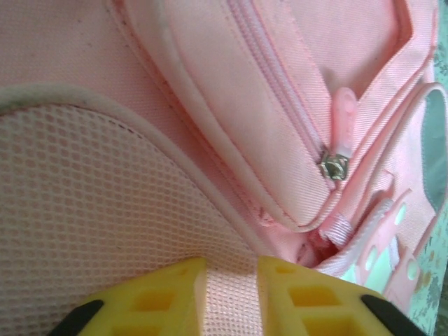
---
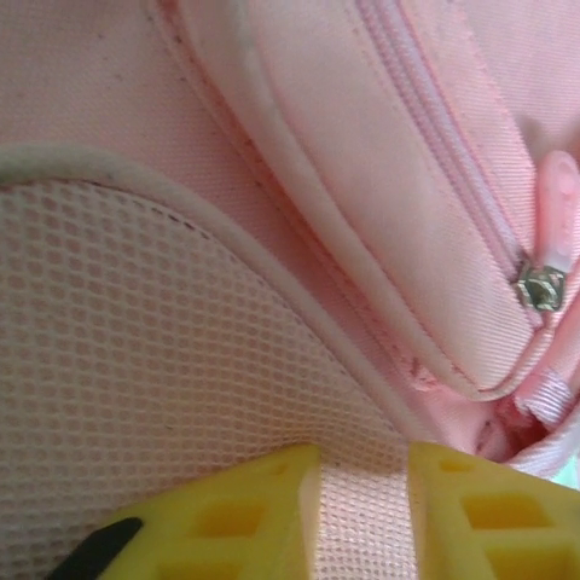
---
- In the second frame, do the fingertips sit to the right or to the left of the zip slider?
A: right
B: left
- B
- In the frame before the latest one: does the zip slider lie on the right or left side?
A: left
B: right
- B
